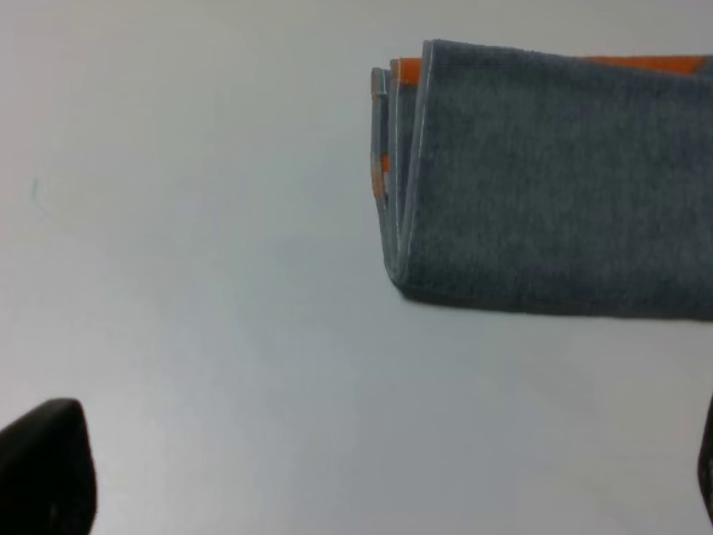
> If I'm looking through this camera, how far away is the pale hem near x=413, y=162? Reply in plain English.
The pale hem near x=413, y=162 is at a depth of 40.6 centimetres.
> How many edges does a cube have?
Twelve edges
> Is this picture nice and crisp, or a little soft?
It's a little soft, with fine detail slightly blurred.
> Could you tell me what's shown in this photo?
A folded dark grey cloth with orange patches showing at its edges lies on a plain pale surface, with dark gripper parts at the lower left and right edges.
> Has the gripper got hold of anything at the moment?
No, it doesn't appear to be holding or touching anything.
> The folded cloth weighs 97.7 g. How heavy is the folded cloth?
It weighs 97.7 g.
